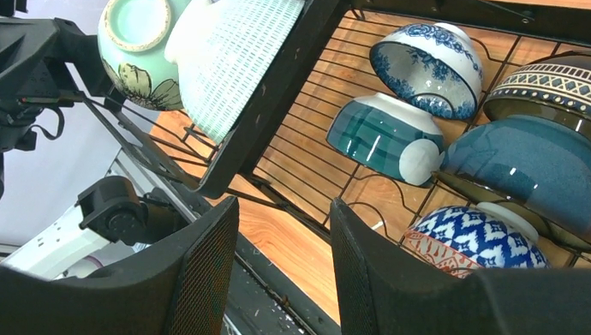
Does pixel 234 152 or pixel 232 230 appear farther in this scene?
pixel 234 152

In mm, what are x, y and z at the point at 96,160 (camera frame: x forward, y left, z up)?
(815, 441, 15)

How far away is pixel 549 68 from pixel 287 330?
376mm

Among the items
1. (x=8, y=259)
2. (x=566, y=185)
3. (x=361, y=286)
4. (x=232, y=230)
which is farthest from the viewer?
(x=8, y=259)

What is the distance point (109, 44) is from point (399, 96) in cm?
30.1

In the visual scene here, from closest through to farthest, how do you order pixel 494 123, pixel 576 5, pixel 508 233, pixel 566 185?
pixel 566 185 < pixel 508 233 < pixel 494 123 < pixel 576 5

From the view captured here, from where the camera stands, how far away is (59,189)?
2.581 feet

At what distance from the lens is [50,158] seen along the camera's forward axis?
2.466 ft

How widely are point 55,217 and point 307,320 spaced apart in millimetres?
655

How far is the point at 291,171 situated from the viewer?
51.6 centimetres

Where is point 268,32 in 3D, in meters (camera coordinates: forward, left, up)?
(0.206, 0.015, 0.076)

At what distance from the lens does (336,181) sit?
0.468 metres

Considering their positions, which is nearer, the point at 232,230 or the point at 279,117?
the point at 232,230

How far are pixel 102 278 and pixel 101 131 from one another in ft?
2.728

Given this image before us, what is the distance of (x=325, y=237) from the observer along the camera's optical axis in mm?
427

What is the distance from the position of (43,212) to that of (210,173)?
74.0 centimetres

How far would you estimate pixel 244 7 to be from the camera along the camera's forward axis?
21.5 centimetres

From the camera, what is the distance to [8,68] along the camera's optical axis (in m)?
0.297

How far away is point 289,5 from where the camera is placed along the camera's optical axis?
0.218 m

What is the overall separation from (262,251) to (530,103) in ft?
1.190

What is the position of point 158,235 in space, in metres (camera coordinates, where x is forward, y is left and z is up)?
(0.580, 0.215, -0.105)

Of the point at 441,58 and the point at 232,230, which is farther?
the point at 441,58

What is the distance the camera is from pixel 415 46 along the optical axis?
31.5 centimetres
